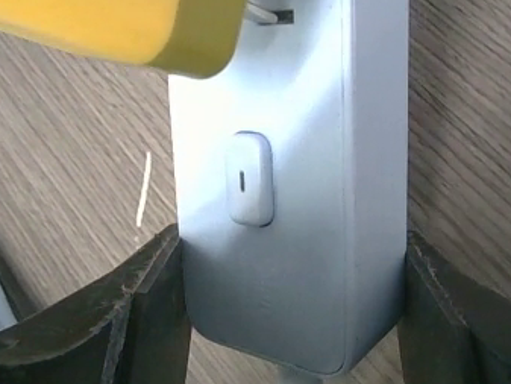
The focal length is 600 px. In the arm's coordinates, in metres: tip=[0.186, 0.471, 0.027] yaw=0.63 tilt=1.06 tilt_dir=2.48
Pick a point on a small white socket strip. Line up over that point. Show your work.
Small white socket strip: at (308, 38)
Spot straight below the gripper: (299, 247)
Offset right in the image ≈ 0.024 m
Offset up in the image ≈ 0.037 m
Image right, in the arm's axes = (cos(yaw), sin(yaw)) = (cos(0.63), sin(0.63)) = (0.808, 0.589)
Image up, in the arm's axes = (-sin(yaw), cos(yaw)) = (-0.589, 0.808)
Move = offset right * image right + offset up * image up = 0.024 * (0.808, 0.589) + 0.037 * (-0.589, 0.808) = (-0.002, 0.044) m
Target = tip + move = (0.186, 0.471) + (-0.002, 0.044) = (0.184, 0.515) m
Length of the move = sqrt((-0.002)^2 + 0.044^2) = 0.044 m
Lined up to begin with (within 0.02 m)? 0.044 >= 0.02, so no
